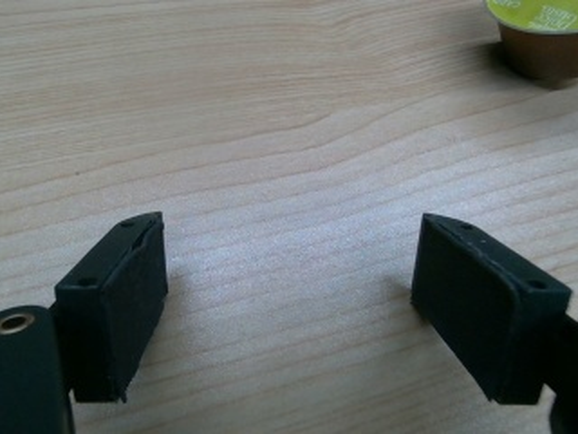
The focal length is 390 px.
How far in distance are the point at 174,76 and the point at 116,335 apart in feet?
0.361

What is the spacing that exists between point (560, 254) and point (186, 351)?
0.110 m

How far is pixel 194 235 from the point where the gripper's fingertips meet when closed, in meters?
0.027

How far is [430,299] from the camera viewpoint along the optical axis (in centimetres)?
9.0

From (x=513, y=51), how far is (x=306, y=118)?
0.082 metres

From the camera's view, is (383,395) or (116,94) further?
(116,94)

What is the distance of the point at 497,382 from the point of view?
6.8 centimetres

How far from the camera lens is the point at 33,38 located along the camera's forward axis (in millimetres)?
152

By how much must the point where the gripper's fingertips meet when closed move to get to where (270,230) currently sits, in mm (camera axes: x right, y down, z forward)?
(-5, -4, 4)

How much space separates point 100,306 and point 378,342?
0.232 feet

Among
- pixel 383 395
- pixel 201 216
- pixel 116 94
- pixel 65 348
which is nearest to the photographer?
pixel 65 348

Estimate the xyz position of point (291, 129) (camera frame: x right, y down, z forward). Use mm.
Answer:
(1, -31, 137)

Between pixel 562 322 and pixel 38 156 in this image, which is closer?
pixel 562 322

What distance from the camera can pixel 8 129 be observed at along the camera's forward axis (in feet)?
0.421

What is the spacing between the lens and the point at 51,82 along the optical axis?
14.0cm

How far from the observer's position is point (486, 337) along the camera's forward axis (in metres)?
0.069

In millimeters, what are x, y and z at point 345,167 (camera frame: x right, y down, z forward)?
(18, -16, 131)

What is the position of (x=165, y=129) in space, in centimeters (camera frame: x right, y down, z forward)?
(-4.3, -3.1, 13.4)

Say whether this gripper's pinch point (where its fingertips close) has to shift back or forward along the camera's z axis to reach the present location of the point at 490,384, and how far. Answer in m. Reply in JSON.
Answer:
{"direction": "back", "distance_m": 0.044}

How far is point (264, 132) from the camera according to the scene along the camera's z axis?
136 millimetres

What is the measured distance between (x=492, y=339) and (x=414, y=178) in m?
0.071

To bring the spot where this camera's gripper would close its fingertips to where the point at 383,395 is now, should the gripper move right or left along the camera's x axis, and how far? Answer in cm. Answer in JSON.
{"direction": "right", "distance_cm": 2.4}

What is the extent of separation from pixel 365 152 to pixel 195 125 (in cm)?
5.9

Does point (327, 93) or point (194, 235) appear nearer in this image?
point (194, 235)

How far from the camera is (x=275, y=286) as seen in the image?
0.358ft

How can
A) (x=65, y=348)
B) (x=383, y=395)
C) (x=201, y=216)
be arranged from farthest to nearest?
(x=201, y=216), (x=383, y=395), (x=65, y=348)

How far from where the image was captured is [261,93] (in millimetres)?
145
